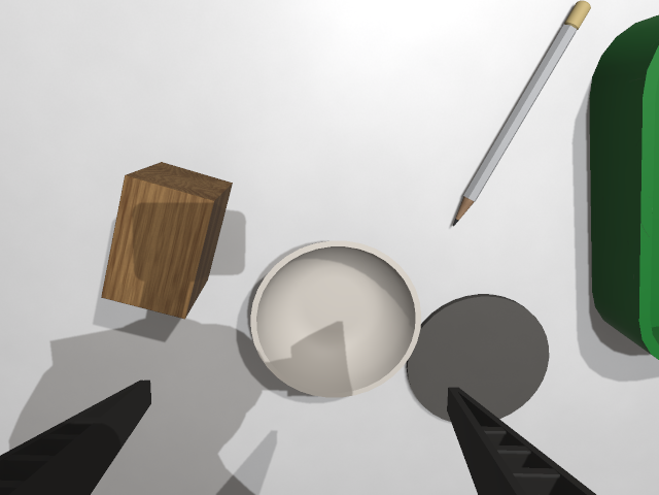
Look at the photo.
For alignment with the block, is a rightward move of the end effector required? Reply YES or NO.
NO
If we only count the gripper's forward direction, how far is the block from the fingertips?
0.083 metres
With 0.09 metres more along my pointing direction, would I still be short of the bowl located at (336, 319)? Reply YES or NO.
YES
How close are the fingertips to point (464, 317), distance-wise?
0.172 metres
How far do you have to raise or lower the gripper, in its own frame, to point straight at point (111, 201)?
Up by 0.043 metres
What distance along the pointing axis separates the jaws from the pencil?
0.133 metres
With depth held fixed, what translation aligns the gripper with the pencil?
Right by 0.104 metres, then up by 0.091 metres
